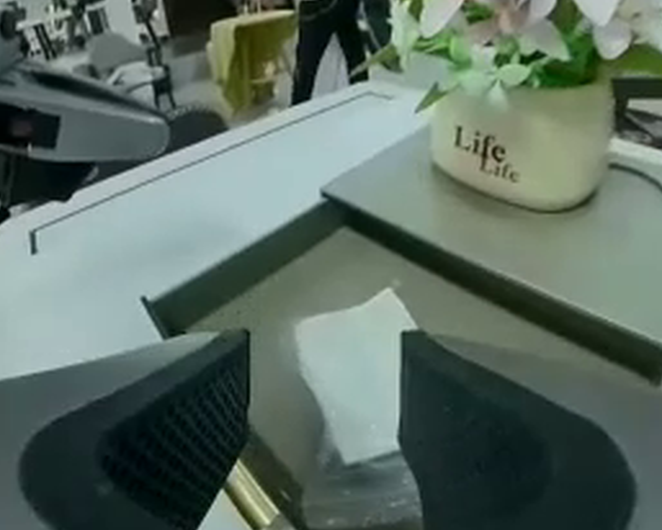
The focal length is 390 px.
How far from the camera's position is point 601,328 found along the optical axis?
0.573 ft

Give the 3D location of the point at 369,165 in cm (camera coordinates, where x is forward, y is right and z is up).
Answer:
(29.5, 3.0, 7.6)

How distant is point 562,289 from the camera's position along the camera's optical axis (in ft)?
0.61

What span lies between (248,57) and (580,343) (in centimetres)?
271.4

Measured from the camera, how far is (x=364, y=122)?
0.48 meters

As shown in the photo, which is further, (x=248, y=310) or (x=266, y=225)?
(x=266, y=225)

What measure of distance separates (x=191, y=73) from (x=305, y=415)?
4.36 meters

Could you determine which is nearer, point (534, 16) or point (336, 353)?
point (534, 16)

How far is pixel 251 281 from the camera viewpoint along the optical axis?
0.873 feet

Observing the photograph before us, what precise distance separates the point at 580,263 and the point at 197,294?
0.22 metres

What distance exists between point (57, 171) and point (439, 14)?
244mm

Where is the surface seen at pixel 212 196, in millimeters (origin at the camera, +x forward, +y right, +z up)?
(379, -119, 65)

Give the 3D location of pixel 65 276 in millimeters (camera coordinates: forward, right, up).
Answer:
(300, -222, -21)

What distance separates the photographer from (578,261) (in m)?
0.20

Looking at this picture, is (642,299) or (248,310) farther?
(248,310)

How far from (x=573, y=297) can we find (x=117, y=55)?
3.09 metres

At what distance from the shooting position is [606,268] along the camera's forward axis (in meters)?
0.19

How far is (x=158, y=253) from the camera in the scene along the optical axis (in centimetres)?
31.8

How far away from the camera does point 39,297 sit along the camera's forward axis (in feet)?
0.93

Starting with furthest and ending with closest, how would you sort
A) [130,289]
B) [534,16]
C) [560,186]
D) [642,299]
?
[130,289]
[560,186]
[642,299]
[534,16]

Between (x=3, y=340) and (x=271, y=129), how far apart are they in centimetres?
38.3

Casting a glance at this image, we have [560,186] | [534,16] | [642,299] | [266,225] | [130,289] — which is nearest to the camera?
[534,16]

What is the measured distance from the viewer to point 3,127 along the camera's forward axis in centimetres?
15.4
